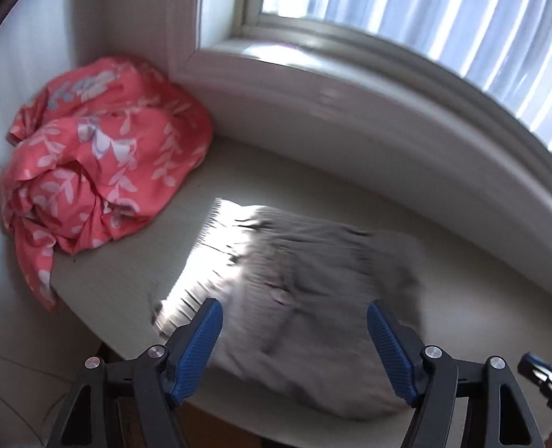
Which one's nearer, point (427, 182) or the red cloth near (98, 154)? The red cloth near (98, 154)
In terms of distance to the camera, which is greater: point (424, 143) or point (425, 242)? Point (425, 242)
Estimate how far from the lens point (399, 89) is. About 31.5 cm
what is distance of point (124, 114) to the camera About 32.6 cm
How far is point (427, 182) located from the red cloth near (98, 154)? About 54.1 cm
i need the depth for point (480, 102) About 30.7 cm
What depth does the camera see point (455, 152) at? About 30.0 cm
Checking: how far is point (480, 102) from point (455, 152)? About 16.7 cm
